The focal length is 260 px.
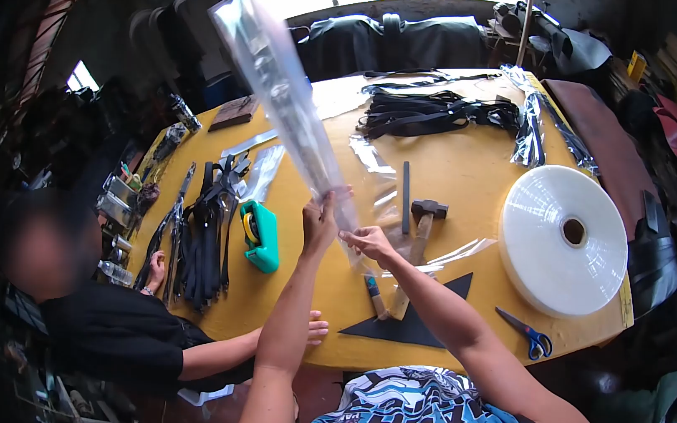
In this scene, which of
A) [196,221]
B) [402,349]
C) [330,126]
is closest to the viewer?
[402,349]

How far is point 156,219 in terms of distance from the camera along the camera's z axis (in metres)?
1.019

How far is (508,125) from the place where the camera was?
0.795 m

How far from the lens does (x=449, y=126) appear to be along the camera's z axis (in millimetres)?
852

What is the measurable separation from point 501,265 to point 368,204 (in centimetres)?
42.2

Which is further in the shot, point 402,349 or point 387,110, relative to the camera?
point 387,110

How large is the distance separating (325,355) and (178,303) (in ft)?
1.891

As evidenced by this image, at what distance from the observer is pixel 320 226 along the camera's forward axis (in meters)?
0.439

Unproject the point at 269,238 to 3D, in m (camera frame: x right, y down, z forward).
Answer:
(-0.208, 0.080, 0.751)

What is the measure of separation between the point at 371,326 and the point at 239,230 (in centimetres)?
55.6

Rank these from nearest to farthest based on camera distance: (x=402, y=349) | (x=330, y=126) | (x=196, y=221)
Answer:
(x=402, y=349) < (x=196, y=221) < (x=330, y=126)

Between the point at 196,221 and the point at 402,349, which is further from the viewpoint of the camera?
the point at 196,221

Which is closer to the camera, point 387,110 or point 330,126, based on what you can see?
point 387,110

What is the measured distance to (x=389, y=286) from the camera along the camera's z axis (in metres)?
0.627

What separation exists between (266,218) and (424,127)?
0.634 m

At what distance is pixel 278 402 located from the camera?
0.836 feet

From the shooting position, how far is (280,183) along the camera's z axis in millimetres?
1086

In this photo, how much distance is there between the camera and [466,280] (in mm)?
583

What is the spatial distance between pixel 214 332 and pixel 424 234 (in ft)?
2.320

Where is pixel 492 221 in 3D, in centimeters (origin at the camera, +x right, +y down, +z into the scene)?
(43.8, 3.1, 64.2)

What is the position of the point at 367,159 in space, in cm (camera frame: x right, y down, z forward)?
(9.6, -17.2, 83.4)

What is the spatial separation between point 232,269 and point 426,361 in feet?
2.098

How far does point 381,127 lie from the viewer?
90.0 centimetres
